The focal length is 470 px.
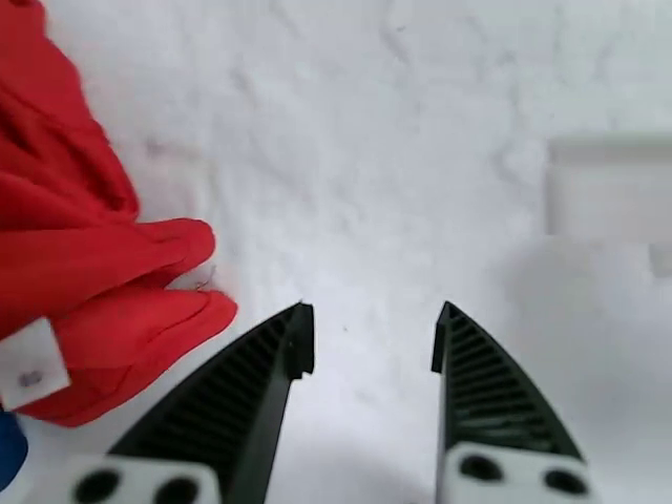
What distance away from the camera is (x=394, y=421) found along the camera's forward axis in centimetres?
21.9

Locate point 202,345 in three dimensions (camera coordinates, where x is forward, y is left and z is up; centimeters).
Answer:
(20.8, 5.9, -4.1)

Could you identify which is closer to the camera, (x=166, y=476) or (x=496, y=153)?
(x=166, y=476)

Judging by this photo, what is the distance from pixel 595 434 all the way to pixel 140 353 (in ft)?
0.657

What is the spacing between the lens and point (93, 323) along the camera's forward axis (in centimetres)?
13.8

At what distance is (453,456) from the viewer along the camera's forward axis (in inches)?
3.03

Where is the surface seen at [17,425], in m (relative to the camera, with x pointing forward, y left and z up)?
(0.221, 0.149, -0.081)

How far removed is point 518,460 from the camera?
7.7cm

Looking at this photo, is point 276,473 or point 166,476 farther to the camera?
point 276,473

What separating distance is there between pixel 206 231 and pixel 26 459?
16.7cm

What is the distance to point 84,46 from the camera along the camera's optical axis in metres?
0.172

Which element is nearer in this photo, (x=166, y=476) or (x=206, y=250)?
(x=166, y=476)

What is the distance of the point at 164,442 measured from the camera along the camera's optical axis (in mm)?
83

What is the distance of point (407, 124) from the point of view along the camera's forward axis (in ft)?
0.580

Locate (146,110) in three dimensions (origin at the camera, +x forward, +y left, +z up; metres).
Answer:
(0.178, 0.071, 0.053)

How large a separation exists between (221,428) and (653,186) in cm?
18.0

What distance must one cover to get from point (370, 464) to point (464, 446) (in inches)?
6.39

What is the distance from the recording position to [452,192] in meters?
0.184

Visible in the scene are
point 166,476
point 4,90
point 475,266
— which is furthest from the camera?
point 475,266

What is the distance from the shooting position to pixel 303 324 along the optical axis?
0.127 m

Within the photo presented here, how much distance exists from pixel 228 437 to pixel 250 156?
12.0 cm

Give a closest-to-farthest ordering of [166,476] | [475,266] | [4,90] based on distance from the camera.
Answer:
[166,476] → [4,90] → [475,266]

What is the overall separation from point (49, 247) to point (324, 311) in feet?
0.344
